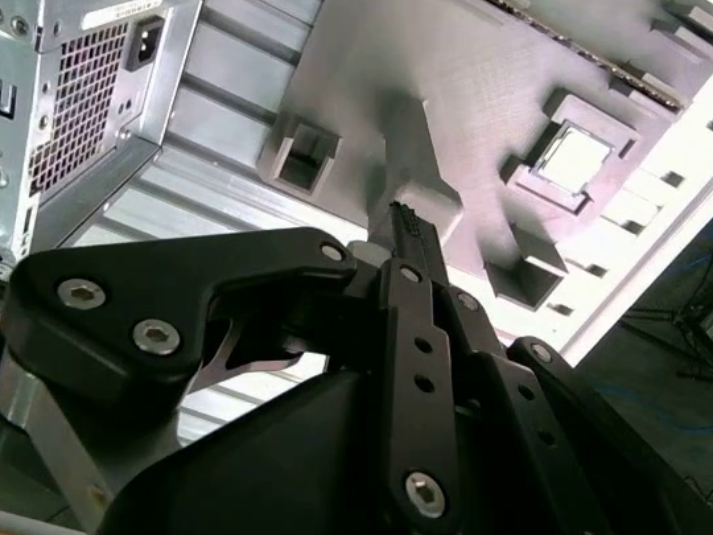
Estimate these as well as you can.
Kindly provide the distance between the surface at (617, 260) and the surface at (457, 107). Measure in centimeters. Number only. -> 17.0
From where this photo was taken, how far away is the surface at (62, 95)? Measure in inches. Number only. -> 8.1
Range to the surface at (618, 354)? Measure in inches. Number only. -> 58.9
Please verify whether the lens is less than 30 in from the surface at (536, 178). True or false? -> true
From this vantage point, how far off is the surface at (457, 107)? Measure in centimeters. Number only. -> 31.5
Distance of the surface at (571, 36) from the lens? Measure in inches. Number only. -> 11.5
